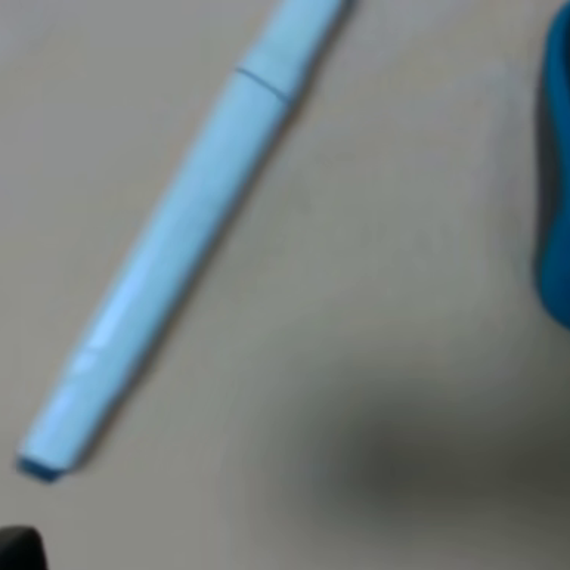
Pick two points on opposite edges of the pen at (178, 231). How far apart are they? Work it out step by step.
True size ≈ 1.8 cm
Endpoints: (152, 216), (211, 250)
Size in the image = sqrt((211 - 152)^2 + (250 - 216)^2) = 68 px
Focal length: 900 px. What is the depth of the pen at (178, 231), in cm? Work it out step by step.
Distance = focal length * true size / size in the image = 900 * 1.8 / 68 = 23.8 cm
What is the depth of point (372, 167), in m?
0.260
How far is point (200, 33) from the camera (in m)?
0.246
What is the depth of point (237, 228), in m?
0.255
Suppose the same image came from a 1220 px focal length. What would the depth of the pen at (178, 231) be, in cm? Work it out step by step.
Distance = focal length * true size / size in the image = 1220 * 1.8 / 68 = 32.3 cm
